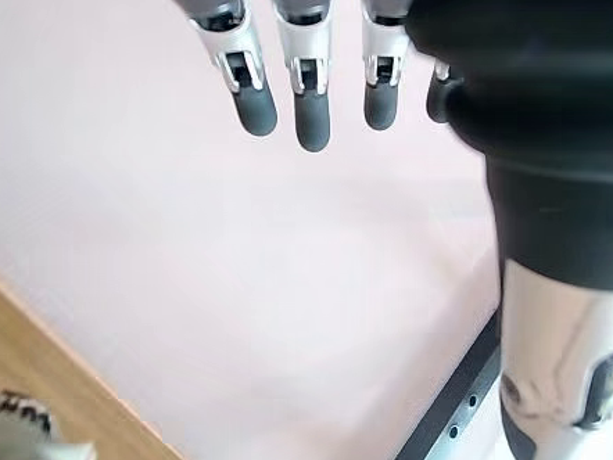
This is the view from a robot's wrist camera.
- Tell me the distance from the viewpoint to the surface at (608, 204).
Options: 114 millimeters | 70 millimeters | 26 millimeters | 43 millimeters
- 43 millimeters
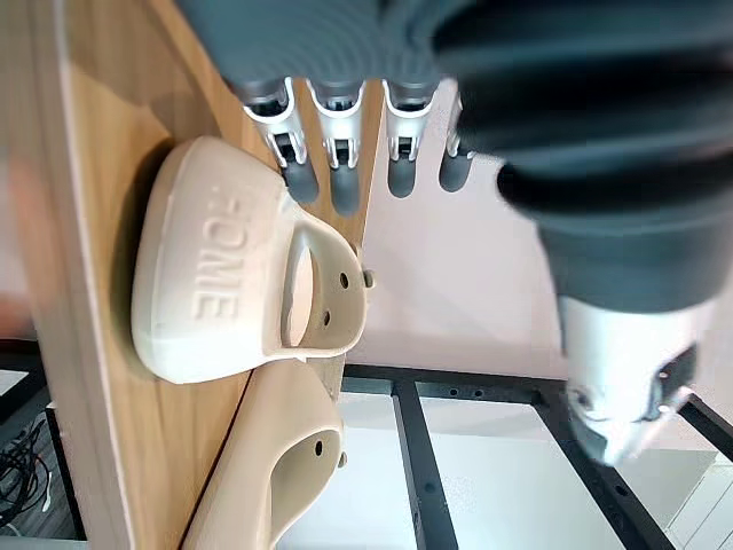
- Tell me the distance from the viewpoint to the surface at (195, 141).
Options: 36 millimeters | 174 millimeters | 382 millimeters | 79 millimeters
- 79 millimeters
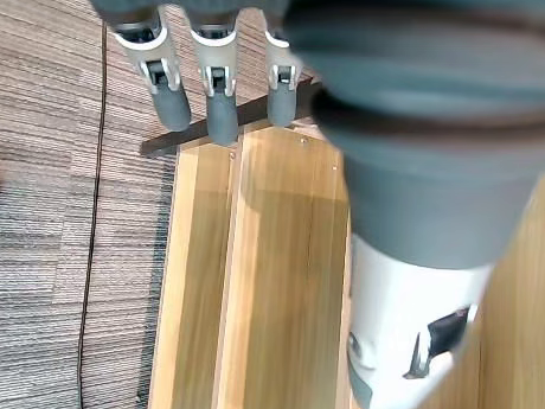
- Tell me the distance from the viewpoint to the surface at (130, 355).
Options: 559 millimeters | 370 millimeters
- 559 millimeters
